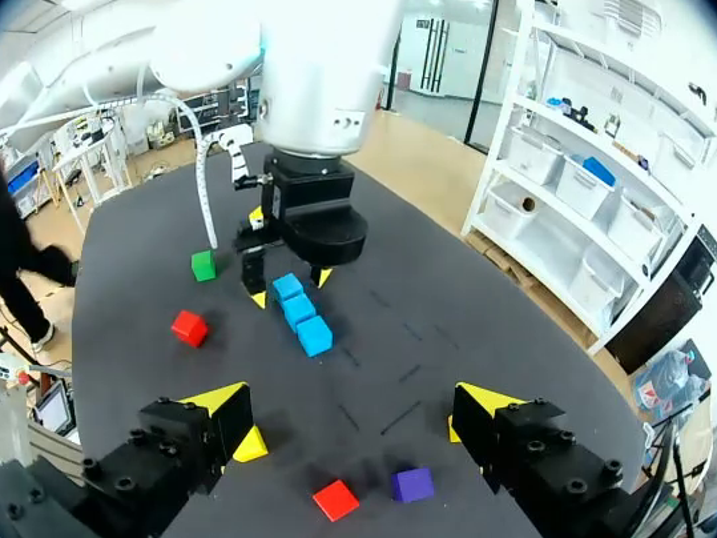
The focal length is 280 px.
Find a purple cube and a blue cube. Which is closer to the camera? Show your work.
Purple cube: pixel (411, 485), depth: about 20.2 cm
Blue cube: pixel (314, 332), depth: about 30.2 cm
Depths: 20.2 < 30.2
Closer: purple cube
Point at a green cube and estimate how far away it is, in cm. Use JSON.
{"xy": [204, 259], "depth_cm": 35.8}
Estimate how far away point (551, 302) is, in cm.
140.2
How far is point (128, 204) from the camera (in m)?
0.493
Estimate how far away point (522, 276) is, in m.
1.470
